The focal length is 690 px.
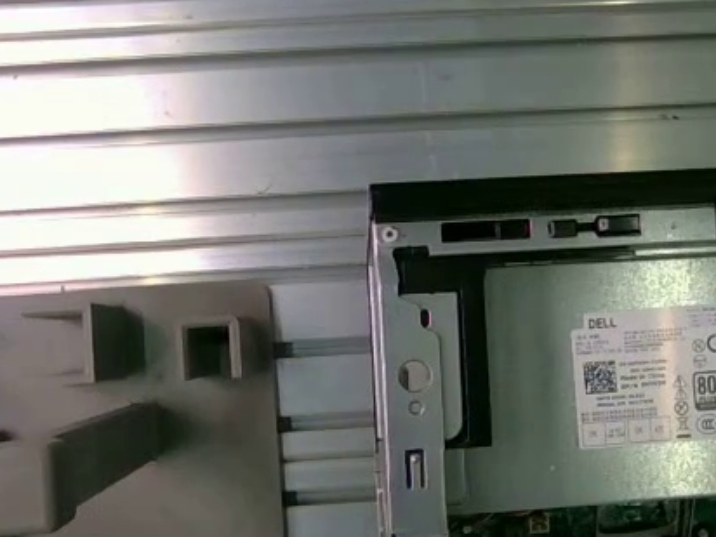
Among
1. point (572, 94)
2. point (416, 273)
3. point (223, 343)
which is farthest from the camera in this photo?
point (572, 94)

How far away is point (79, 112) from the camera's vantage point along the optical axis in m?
0.384

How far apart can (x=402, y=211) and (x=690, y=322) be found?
0.098 m

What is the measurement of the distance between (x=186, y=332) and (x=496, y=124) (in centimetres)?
19.9

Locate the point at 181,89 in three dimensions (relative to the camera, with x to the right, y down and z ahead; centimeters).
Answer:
(-9.6, -9.8, 38.5)

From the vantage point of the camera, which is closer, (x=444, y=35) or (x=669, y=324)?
(x=669, y=324)

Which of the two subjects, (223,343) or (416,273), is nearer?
(416,273)

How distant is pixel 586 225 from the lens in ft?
0.673

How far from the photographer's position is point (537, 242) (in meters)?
0.205

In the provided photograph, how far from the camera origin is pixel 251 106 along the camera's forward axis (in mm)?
383

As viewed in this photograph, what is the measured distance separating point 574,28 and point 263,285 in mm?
224

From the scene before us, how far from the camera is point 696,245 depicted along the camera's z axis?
0.687 ft

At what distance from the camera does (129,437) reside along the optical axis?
323 mm

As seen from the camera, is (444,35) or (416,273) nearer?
(416,273)

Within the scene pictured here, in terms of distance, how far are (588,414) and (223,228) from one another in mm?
232

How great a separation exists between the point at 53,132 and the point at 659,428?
33.7 cm

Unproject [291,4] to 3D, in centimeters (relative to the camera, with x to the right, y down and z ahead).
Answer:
(-3.7, -14.6, 38.8)

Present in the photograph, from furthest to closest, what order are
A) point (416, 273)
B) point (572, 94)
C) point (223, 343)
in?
point (572, 94), point (223, 343), point (416, 273)

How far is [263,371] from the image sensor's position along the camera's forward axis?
36.5cm

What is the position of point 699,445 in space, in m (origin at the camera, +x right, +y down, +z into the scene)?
(0.107, 0.056, 0.209)

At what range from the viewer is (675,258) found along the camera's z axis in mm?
213

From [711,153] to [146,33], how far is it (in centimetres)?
32.0

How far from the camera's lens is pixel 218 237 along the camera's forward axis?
37.7 centimetres
